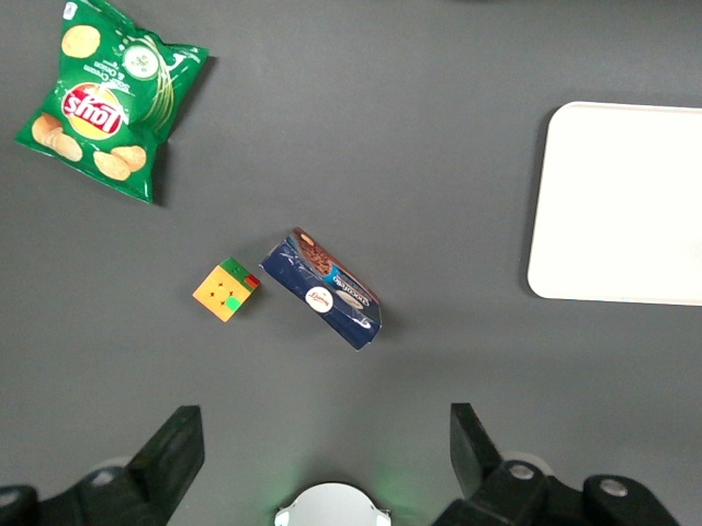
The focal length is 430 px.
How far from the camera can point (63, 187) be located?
1.759ft

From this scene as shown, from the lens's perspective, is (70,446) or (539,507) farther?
(70,446)

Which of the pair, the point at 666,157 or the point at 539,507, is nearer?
the point at 539,507

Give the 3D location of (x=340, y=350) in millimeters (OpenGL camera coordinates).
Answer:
(-19, -114, -598)

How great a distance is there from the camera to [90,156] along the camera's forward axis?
483 mm

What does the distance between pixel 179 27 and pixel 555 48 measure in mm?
432

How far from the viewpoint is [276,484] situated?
659mm

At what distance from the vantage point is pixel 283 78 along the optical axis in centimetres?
49.6

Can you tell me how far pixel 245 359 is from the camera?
0.603 metres

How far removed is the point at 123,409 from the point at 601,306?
690 millimetres

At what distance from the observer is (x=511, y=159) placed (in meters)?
0.515

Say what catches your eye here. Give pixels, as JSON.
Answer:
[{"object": "cookie box", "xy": [320, 289]}, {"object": "tray", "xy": [621, 204]}]

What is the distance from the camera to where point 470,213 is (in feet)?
1.758

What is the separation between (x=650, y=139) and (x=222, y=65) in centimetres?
51.8

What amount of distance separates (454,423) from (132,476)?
0.094m

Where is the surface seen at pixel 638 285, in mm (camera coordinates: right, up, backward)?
(379, -22, -563)

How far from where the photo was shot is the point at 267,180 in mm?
530
